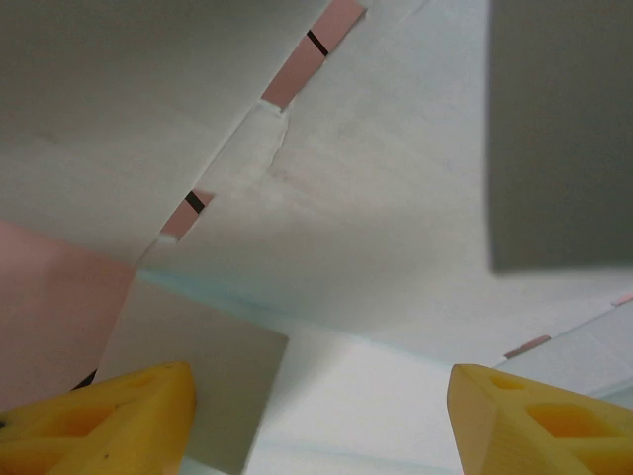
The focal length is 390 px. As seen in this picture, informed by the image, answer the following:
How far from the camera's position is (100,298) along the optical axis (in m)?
0.122

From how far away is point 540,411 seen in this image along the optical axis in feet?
0.230

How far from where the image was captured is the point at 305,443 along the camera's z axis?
13.6 centimetres

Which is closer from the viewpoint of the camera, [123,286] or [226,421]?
[226,421]

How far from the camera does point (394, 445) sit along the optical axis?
0.158 metres

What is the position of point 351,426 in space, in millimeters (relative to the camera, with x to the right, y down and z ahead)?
(14, 70, 147)

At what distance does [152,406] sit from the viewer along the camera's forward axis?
7.3 cm

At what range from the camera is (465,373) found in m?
0.084

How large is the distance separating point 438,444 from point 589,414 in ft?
0.377

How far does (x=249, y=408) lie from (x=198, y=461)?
1.6 centimetres

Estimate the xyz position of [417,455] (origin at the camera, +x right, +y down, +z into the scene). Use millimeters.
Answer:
(43, 91, 163)

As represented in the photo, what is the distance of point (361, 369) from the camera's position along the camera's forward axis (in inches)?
5.92

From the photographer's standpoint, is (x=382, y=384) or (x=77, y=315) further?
(x=382, y=384)

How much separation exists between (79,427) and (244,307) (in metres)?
0.057

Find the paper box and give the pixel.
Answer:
(377, 199)

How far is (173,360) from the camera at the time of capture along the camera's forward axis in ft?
0.309

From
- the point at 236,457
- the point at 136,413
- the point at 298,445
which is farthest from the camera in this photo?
the point at 298,445

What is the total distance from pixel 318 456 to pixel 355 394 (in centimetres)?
2.5
